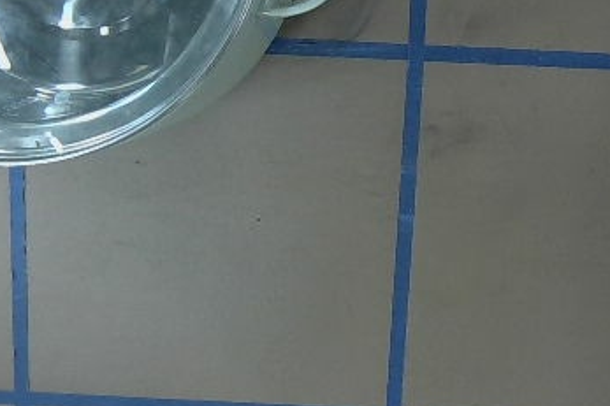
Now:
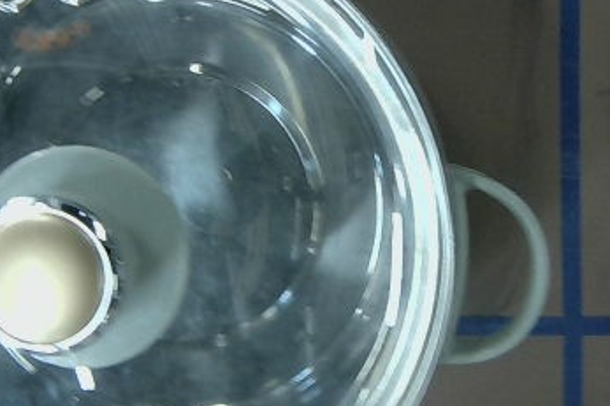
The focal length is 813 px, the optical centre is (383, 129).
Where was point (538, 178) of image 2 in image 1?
out of view
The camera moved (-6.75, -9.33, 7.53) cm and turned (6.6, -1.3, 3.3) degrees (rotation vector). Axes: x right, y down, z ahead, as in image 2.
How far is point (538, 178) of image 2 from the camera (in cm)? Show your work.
In image 1: out of view, so can't triangulate
Estimated depth ~ 41.8 cm
